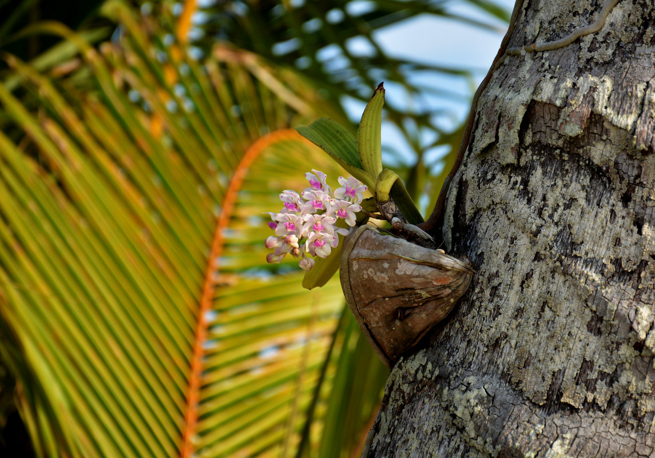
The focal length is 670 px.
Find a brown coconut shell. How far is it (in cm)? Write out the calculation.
Position in the image: (398, 289)
Edge pixels: (343, 250), (443, 318)
Apparent span = sqrt((443 - 343)^2 + (318 - 250)^2) = 121 px
Physical span: about 11.8 cm
Depth = focal length * physical span / apparent span = 670 * 11.8 / 121 = 65.3 cm
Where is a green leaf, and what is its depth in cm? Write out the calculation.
Position in the image: (372, 134)
Edge pixels: (370, 175), (378, 84)
Apparent span = sqrt((378 - 370)^2 + (175 - 84)^2) = 91 px
Physical span: about 10.0 cm
Depth = focal length * physical span / apparent span = 670 * 10.0 / 91 = 73.6 cm
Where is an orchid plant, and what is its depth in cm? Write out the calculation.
Position in the image: (326, 208)
Edge pixels: (303, 285), (384, 89)
Apparent span = sqrt((384 - 303)^2 + (285 - 89)^2) = 212 px
Physical span: about 22.7 cm
Depth = focal length * physical span / apparent span = 670 * 22.7 / 212 = 71.7 cm
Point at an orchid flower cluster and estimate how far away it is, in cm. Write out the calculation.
Position in the image: (314, 219)
Edge pixels: (268, 261), (356, 178)
Apparent span = sqrt((356 - 268)^2 + (261 - 178)^2) = 121 px
Physical span: about 12.7 cm
Depth = focal length * physical span / apparent span = 670 * 12.7 / 121 = 70.3 cm
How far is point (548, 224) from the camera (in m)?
0.62
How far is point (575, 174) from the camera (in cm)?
62.9
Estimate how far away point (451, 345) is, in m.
0.64
